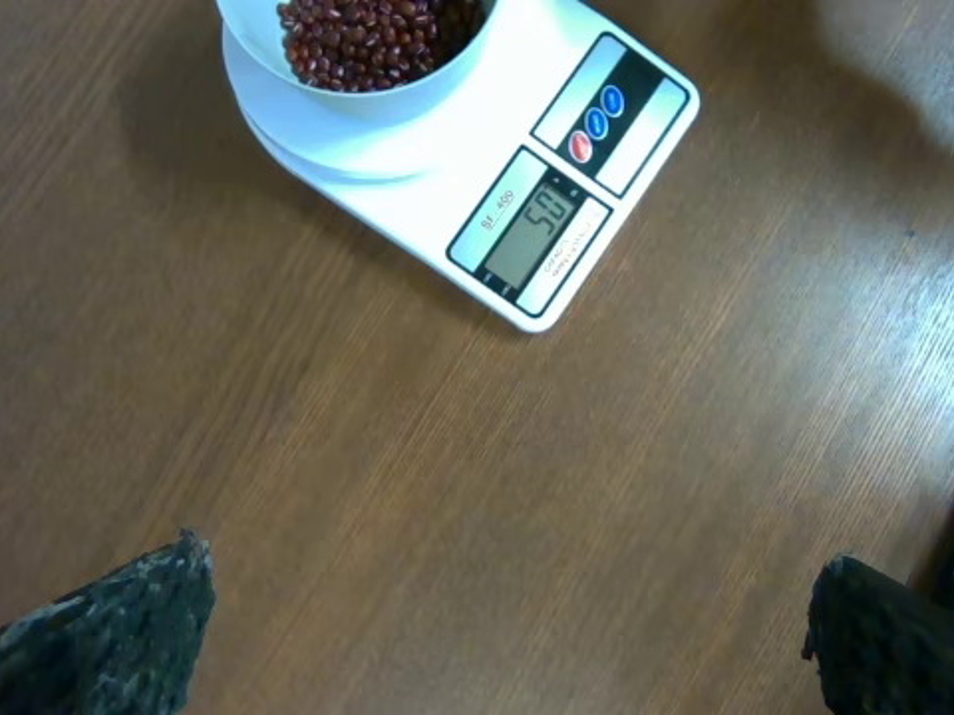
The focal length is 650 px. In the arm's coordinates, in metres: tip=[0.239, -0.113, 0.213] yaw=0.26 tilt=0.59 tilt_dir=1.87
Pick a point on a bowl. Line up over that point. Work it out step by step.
Bowl: at (390, 106)
Spot straight below the gripper: (530, 488)
Offset right in the image ≈ -0.059 m
Offset up in the image ≈ 0.160 m
Image right, in the arm's axes = (cos(yaw), sin(yaw)) = (cos(0.26), sin(0.26)) = (0.966, 0.257)
Image up, in the arm's axes = (-sin(yaw), cos(yaw)) = (-0.257, 0.966)
Move = offset right × image right + offset up × image up = -0.059 × (0.966, 0.257) + 0.160 × (-0.257, 0.966) = (-0.098, 0.139) m
New position = tip + move = (0.239, -0.113) + (-0.098, 0.139) = (0.141, 0.026) m
Length of the move = √((-0.098)² + 0.139²) = 0.170 m
Lined up before the move (within 0.02 m)? 0.170 ≥ 0.02, so no
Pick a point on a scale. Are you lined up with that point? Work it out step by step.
Scale: at (501, 181)
Spot straight below the gripper: (530, 488)
Offset right in the image ≈ -0.015 m
Offset up in the image ≈ 0.148 m
Image right, in the arm's axes = (cos(yaw), sin(yaw)) = (cos(0.26), sin(0.26)) = (0.966, 0.257)
Image up, in the arm's axes = (-sin(yaw), cos(yaw)) = (-0.257, 0.966)
Move = offset right × image right + offset up × image up = -0.015 × (0.966, 0.257) + 0.148 × (-0.257, 0.966) = (-0.053, 0.139) m
New position = tip + move = (0.239, -0.113) + (-0.053, 0.139) = (0.186, 0.026) m
Length of the move = √((-0.053)² + 0.139²) = 0.149 m
Lined up (within 0.02 m)? 0.149 ≥ 0.02, so no
